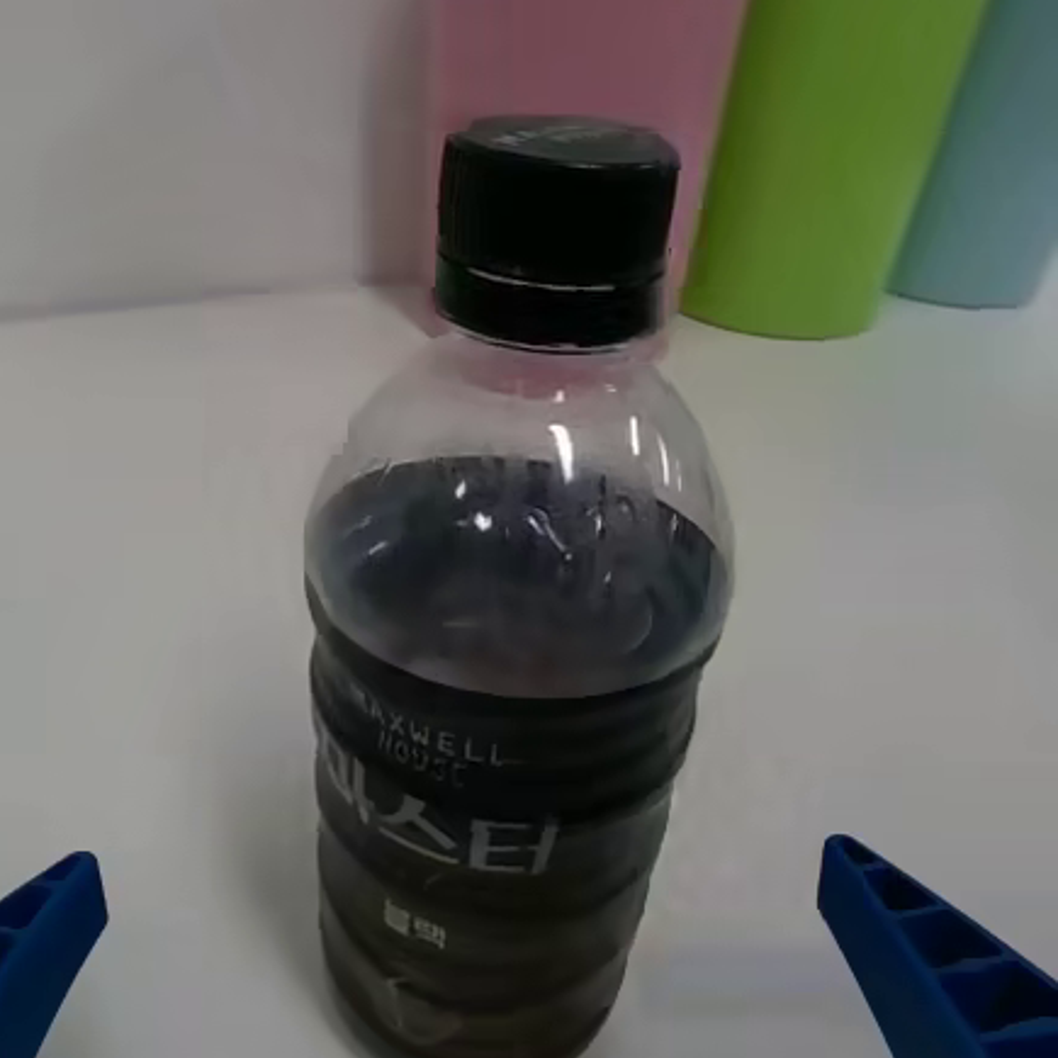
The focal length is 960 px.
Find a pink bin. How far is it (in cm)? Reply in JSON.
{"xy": [587, 64], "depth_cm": 42.7}
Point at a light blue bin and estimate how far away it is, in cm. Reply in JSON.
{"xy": [983, 134], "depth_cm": 58.4}
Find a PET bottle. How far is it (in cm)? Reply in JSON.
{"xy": [516, 648], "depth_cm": 13.1}
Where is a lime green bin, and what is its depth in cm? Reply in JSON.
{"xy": [879, 115], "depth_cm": 51.0}
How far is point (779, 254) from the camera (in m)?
0.553
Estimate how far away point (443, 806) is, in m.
0.149
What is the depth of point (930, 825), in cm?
26.5
